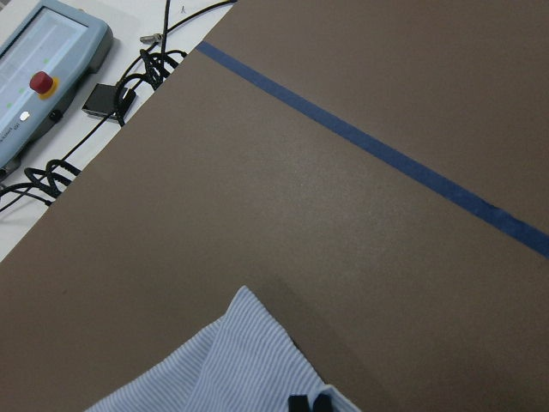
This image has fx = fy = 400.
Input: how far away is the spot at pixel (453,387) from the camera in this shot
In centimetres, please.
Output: 18.2 centimetres
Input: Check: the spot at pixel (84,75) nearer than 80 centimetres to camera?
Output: Yes
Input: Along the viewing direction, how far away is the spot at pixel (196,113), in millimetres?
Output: 317 millimetres
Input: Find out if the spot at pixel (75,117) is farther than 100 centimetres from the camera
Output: No
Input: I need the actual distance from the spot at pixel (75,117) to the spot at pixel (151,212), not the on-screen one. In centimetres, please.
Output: 34.6 centimetres
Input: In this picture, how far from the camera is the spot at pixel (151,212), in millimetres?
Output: 293 millimetres
